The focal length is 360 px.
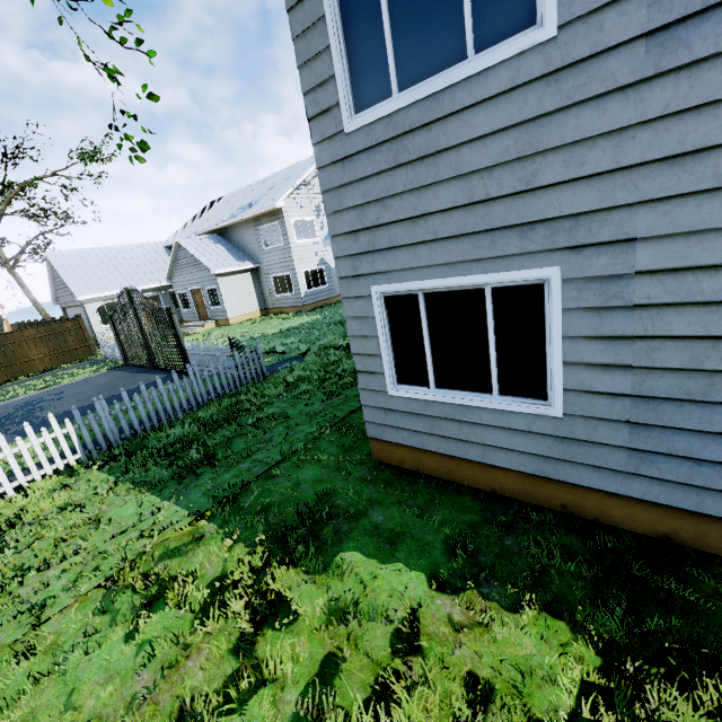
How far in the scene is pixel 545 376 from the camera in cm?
343

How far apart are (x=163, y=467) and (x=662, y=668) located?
21.4ft

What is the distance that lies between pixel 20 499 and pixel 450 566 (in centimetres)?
718

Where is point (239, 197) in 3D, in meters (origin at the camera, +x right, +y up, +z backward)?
(-9.07, 12.19, -27.00)

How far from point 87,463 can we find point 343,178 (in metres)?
7.52

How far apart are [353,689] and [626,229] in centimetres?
376

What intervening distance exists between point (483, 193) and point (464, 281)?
0.79m

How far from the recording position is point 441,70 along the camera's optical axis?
123 inches

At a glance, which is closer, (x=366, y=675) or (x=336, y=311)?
(x=366, y=675)

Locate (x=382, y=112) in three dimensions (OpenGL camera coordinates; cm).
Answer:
(21, 240, -349)

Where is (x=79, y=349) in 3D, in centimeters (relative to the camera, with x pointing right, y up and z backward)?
(-1569, 66, -2012)

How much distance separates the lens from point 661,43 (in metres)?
2.27

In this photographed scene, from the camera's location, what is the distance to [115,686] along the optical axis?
9.52 feet

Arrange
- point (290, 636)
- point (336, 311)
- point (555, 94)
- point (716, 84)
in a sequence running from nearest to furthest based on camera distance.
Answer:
1. point (716, 84)
2. point (555, 94)
3. point (290, 636)
4. point (336, 311)

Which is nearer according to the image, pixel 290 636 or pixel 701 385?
pixel 701 385

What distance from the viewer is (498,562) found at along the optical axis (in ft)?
11.1

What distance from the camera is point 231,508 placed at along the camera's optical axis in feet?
16.0

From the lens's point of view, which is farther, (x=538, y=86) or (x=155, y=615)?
(x=155, y=615)

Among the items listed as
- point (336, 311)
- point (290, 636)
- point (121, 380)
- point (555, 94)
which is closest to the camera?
point (555, 94)

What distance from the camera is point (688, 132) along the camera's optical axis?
2.32 metres

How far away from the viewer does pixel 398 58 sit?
3.30m

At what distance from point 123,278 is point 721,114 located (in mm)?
30545

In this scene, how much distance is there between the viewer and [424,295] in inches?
155
